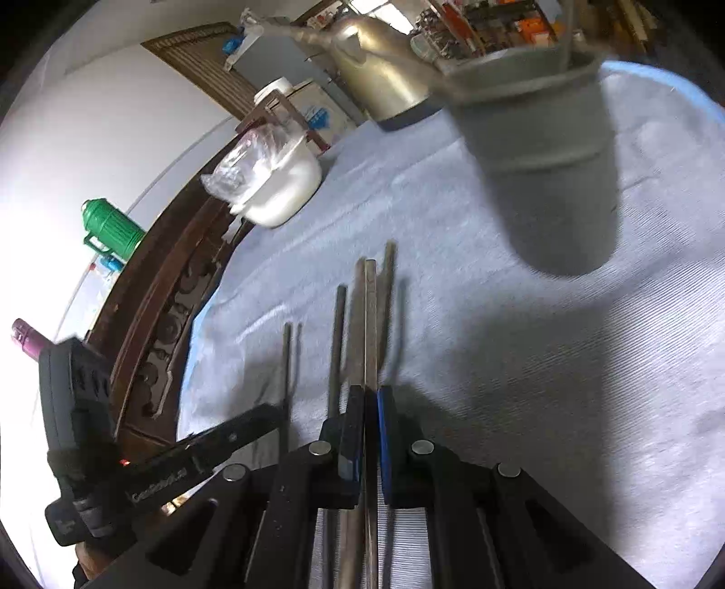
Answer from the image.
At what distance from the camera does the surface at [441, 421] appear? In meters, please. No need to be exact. 0.12
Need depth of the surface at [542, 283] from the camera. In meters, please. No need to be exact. 0.12
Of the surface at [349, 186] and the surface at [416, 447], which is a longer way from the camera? surface at [349, 186]
